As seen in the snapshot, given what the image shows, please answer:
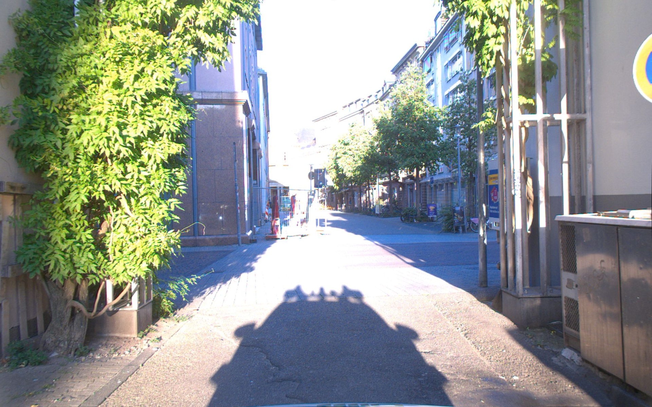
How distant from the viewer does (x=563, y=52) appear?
6989 mm

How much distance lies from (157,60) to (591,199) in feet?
16.7

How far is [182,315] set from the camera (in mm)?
7239

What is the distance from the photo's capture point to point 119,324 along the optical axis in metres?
6.10

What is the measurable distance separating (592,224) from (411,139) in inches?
1445

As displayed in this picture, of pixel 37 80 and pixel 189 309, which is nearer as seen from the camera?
pixel 37 80

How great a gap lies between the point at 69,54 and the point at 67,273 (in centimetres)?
216

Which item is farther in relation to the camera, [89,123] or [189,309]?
[189,309]

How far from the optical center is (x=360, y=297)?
8.05m

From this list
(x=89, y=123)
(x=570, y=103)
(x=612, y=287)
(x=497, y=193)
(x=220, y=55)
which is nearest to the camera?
(x=612, y=287)

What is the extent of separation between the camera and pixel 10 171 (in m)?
5.42

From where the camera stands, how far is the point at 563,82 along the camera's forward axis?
6832 millimetres

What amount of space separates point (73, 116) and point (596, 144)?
579cm

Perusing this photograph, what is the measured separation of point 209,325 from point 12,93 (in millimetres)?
3261

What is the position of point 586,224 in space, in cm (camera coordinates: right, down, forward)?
(218, 20, 468)

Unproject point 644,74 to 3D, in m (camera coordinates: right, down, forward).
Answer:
(2.45, -0.94, 4.29)

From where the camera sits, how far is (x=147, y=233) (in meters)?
6.00

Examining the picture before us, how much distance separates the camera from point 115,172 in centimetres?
560

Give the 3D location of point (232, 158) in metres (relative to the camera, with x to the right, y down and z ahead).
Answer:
(-3.70, -1.49, 20.46)

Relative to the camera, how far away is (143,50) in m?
5.76

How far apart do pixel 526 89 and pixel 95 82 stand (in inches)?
196

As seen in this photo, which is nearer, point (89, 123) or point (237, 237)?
point (89, 123)

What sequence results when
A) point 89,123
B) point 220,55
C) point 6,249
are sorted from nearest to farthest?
point 6,249
point 89,123
point 220,55
